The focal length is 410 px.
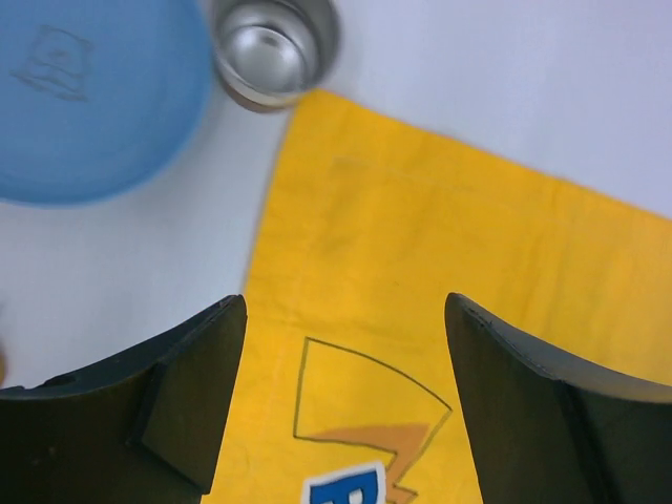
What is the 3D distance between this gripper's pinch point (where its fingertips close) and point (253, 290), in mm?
193

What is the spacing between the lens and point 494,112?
37.3 cm

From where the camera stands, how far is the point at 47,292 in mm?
288

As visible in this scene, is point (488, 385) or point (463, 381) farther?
point (463, 381)

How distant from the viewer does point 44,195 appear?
26.7cm

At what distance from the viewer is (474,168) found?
1.224ft

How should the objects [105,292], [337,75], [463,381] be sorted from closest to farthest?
[463,381] → [105,292] → [337,75]

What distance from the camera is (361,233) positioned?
0.35m

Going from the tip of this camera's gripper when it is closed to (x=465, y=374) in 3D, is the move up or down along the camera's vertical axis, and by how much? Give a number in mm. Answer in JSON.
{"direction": "down", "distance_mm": 18}

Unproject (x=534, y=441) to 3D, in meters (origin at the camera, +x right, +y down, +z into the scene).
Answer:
(0.037, 0.036, 0.078)

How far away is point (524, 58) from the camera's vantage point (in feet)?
1.23

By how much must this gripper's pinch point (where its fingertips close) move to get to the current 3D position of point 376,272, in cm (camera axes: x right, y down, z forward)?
(2.9, -0.2, 20.8)

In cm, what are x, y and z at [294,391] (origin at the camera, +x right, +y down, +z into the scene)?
(-4.0, 11.8, 34.9)

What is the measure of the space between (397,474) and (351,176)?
0.925ft

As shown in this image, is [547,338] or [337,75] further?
[547,338]

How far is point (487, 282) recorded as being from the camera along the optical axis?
0.39 metres

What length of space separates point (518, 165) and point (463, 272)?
0.12 metres

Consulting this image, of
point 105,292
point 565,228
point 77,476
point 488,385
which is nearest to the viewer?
point 77,476

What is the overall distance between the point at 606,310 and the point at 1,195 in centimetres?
54.3

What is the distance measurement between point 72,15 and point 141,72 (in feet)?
0.17

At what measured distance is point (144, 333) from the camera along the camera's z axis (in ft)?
1.02

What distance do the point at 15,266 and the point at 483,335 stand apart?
1.034ft

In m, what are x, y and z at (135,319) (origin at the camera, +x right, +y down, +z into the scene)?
(-0.155, 0.050, 0.307)

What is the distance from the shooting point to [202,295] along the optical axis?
31.8 centimetres

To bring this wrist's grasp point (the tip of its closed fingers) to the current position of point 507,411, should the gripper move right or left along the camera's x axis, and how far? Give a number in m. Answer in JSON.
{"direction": "right", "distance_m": 0.037}

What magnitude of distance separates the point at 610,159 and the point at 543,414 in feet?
1.44

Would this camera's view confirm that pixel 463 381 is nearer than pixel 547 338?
Yes
